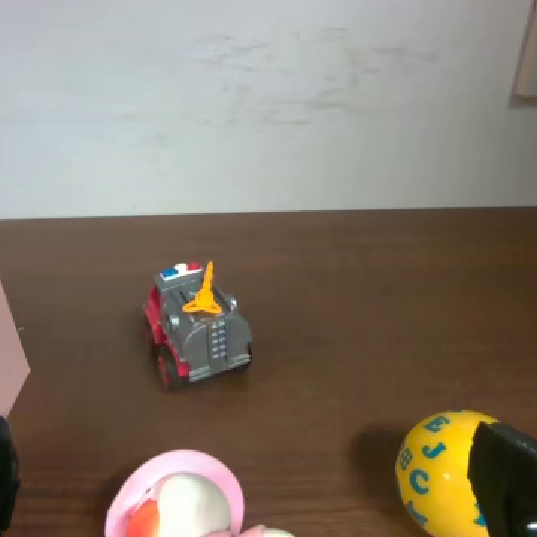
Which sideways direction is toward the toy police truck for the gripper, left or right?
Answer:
Left
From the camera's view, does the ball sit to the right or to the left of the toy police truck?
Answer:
Right
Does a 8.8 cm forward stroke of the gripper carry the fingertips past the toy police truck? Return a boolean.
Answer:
False
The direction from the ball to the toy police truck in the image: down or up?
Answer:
Up
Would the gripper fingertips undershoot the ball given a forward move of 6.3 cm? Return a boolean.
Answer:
True
